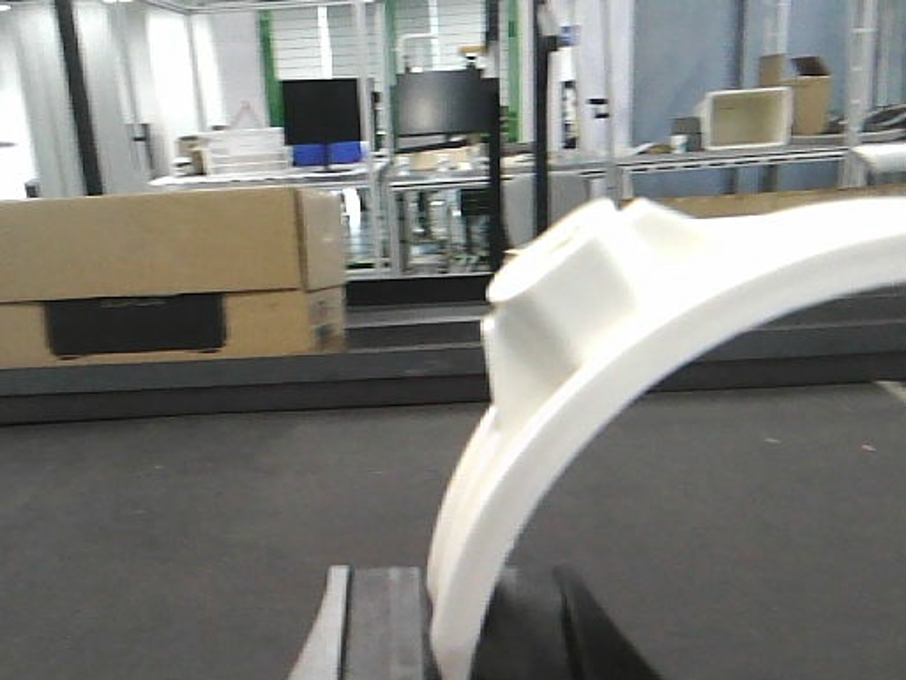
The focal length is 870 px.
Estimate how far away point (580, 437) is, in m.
0.086
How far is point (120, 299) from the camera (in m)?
1.163
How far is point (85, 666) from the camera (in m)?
0.648
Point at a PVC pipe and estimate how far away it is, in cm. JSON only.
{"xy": [629, 354], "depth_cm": 8.3}
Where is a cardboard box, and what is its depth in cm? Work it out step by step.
Position in the image: (154, 272)
Edge pixels: (143, 193), (153, 362)
Span in pixels = √((153 − 143)² + (362 − 193)²) = 169 px
Physical span ≈ 22.1 cm
Depth = focal length × physical span / span in pixels = 870 × 22.1 / 169 = 113.8 cm
